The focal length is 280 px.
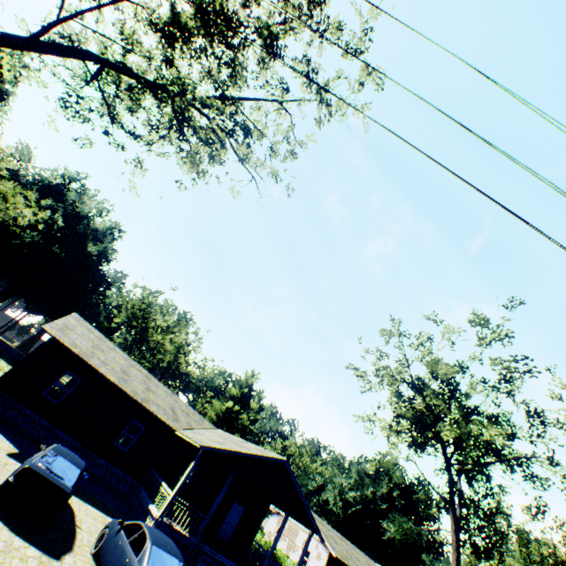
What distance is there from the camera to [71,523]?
10305mm

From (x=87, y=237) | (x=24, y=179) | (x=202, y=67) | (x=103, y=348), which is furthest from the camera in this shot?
(x=24, y=179)

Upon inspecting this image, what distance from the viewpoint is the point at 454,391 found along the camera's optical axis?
74.4 ft

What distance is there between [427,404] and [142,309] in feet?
159

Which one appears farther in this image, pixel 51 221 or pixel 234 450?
pixel 51 221

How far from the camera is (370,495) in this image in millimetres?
51000

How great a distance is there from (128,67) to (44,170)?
75651mm

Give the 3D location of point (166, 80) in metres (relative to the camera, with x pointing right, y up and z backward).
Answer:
(-5.15, 8.99, -12.54)

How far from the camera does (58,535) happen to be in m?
9.09

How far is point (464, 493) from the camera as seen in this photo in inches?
986

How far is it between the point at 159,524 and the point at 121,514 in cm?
252

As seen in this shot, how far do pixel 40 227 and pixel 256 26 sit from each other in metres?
59.2

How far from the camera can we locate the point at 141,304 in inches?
2108

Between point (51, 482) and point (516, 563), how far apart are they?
62320 millimetres

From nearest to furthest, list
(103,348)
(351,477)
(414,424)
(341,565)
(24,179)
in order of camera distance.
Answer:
(103,348)
(414,424)
(341,565)
(351,477)
(24,179)

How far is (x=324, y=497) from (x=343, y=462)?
1217cm

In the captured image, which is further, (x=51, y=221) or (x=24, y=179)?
(x=24, y=179)

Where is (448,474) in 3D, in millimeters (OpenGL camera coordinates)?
(12112, -13986, -20672)

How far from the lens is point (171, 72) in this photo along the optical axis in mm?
13375

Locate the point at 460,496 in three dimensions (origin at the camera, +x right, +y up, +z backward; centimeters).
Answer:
(1346, -1621, -2148)

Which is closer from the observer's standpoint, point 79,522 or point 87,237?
point 79,522

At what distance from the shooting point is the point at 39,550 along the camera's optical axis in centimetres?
779

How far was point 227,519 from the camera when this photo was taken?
67.3 ft
